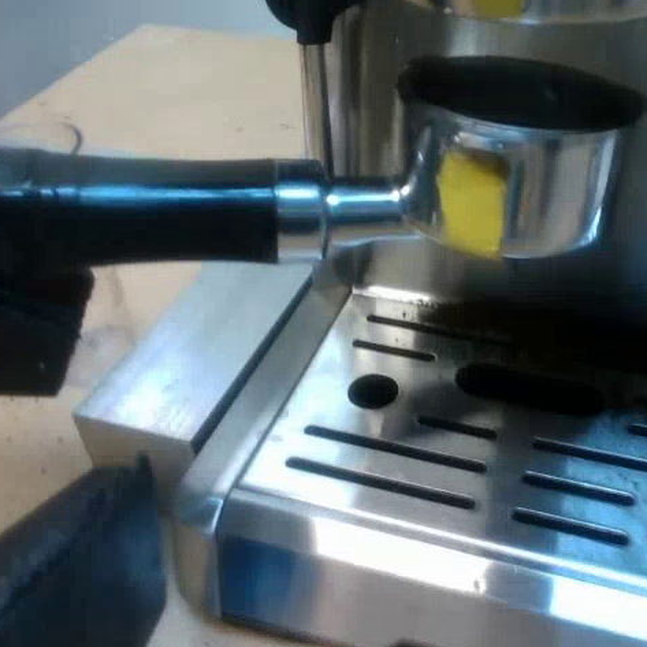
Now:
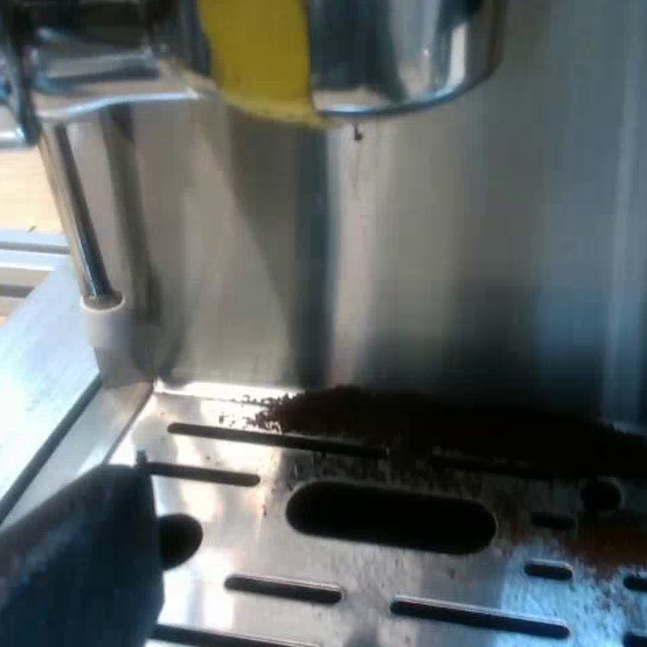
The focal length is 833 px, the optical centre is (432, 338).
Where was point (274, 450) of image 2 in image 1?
[443, 339]
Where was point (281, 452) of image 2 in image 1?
[448, 340]
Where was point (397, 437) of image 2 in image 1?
[533, 337]
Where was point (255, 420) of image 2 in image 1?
[428, 318]
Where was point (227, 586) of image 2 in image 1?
[419, 421]
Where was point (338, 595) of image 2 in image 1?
[495, 433]
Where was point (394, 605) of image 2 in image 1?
[534, 442]
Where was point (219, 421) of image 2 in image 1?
[402, 316]
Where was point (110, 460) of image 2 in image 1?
[326, 336]
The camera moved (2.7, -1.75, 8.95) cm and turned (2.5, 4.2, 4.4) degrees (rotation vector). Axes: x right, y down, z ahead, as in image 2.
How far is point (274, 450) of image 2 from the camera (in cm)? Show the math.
In image 1: (443, 339)
Lens distortion: small
Corrected for the turn = (443, 339) rotated by (-2.5, -4.2, -4.4) degrees = (383, 377)
Shift in x = 383 − 274 = 109 px
Pixels from centre = 383 − 432 = -49 px
Depth = (focal length × move right − pixels from centre × move ahead) / shift = (833 × 2.7 − (-49) × 8.95) / 109 = (2249.1 − (-438.55)) / 109 = 2687.65 / 109 = 24.7 cm
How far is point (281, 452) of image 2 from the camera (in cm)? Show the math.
In image 1: (448, 340)
Lens distortion: small
Corrected for the turn = (448, 340) rotated by (-2.5, -4.2, -4.4) degrees = (388, 377)
Shift in x = 388 − 281 = 107 px
Pixels from centre = 388 − 432 = -44 px
Depth = (focal length × move right − pixels from centre × move ahead) / shift = (833 × 2.7 − (-44) × 8.95) / 107 = (2249.1 − (-393.8)) / 107 = 2642.9 / 107 = 24.7 cm
